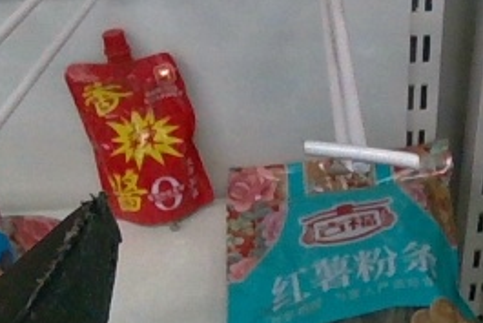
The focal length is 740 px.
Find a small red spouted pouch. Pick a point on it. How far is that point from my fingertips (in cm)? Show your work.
Where the fingertips would meet: at (412, 235), depth ~ 10.0 cm
Small red spouted pouch: at (133, 103), depth ~ 59.7 cm
Ahead = object depth - fingertip depth = 59.7 - 10.0 = 49.7 cm
Right of the fingertips ~ -18.2 cm
Down from the fingertips ~ 0.5 cm
Total distance = sqrt(ahead**2 + right**2 + down**2) = sqrt(49.7**2 + (-18.2)**2 + 0.5**2) = 52.9 cm
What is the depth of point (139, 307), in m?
0.560
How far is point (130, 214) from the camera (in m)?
0.630
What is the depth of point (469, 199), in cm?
70.5
